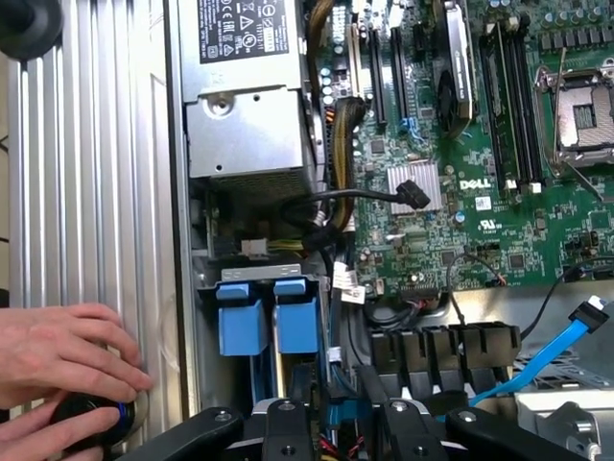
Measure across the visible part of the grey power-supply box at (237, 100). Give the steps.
Actual size ≈ 6.9 cm
Endpoints: (185, 105), (307, 94)
Size in pixels = √((307 − 185)² + (105 − 94)²) = 122 px
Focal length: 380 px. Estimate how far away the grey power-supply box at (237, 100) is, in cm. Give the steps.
Distance = focal length × actual size ÷ size in pixels = 380 × 6.9 ÷ 122 = 21.5 cm
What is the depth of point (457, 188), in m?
0.34
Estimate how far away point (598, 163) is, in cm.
32.7
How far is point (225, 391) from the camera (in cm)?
24.6
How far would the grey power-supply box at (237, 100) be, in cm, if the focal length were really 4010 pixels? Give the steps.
Distance = focal length × actual size ÷ size in pixels = 4010 × 6.9 ÷ 122 = 226.8 cm
